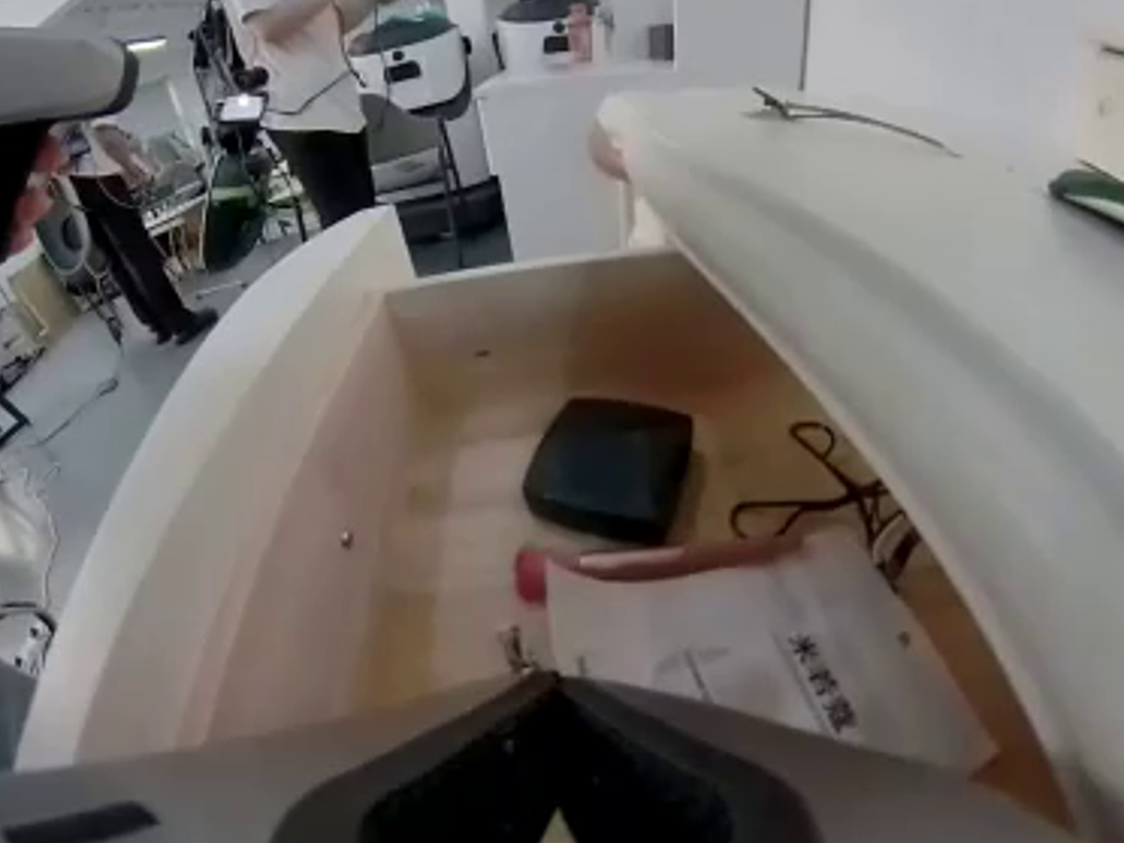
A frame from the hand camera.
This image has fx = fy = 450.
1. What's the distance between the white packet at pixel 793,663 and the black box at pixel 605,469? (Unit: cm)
It comes to 10.5 cm.
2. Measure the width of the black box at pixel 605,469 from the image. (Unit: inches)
It measures about 2.7 in.
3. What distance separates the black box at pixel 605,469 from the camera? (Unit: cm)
It's 19.4 cm away.
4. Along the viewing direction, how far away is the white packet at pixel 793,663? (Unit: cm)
Close to 14.1 cm.
